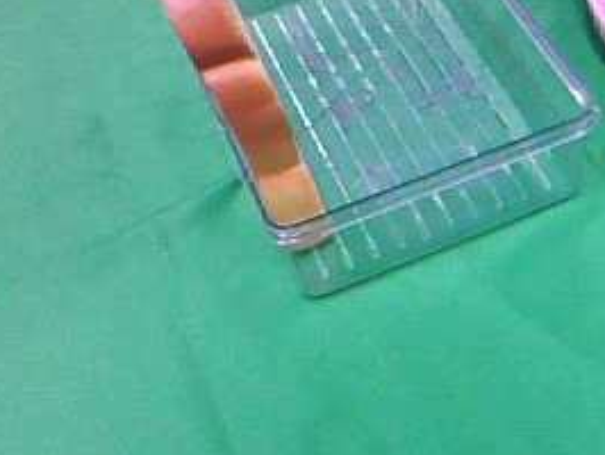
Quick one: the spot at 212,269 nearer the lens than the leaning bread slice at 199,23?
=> no
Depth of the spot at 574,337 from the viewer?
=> around 40.7 cm
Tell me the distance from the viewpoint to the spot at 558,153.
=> around 43.0 cm
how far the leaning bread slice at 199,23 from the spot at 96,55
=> around 19.1 cm
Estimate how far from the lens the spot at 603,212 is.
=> around 44.2 cm
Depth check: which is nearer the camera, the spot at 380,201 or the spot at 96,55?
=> the spot at 380,201
